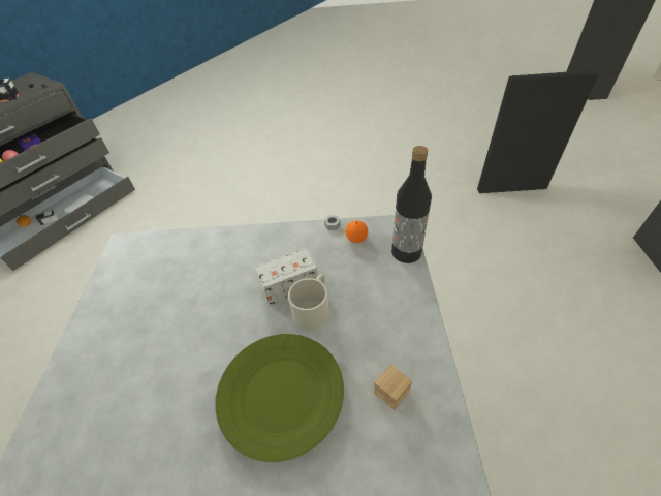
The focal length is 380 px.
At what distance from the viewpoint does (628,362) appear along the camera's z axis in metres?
1.387

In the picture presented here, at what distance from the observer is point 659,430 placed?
1.230 metres

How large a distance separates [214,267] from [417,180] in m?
0.546

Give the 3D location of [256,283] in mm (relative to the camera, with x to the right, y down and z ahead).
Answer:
(-180, 87, 938)

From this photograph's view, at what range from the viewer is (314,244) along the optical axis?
1017 millimetres

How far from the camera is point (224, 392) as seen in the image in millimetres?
738

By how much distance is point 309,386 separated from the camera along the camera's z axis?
29.58 inches

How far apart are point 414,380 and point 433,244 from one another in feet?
3.795

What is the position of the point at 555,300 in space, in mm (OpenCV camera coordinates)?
(923, 214, 1581)

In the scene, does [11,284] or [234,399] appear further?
[11,284]

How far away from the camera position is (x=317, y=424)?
2.281 ft

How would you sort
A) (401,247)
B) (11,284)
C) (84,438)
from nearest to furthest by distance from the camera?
(84,438), (401,247), (11,284)

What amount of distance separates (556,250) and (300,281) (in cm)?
143.6

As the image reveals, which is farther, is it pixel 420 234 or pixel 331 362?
pixel 420 234

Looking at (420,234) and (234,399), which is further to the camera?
(420,234)

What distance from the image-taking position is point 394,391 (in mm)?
692

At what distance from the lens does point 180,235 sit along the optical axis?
42.10 inches

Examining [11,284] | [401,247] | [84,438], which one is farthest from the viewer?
[11,284]

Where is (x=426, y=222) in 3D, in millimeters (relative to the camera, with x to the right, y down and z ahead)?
(216, -57, 872)

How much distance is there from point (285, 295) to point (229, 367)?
0.202m

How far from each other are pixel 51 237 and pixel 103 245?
0.252m

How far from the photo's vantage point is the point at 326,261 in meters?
0.973

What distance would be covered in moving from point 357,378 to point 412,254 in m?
0.330
